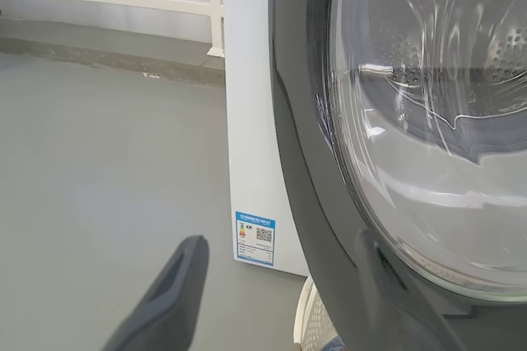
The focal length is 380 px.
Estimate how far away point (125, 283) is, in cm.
58.3
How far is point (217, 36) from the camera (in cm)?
116.6
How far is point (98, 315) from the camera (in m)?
0.54
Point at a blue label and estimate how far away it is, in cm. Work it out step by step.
Pixel: (255, 238)
Endpoints: (236, 238), (275, 239)
Size in the image = √((275 - 236)² + (239 - 238)²) = 39 px
True size ≈ 6.2 cm
Distance from the camera = focal length · true size / size in the image = 380 · 6.2 / 39 = 60.4 cm
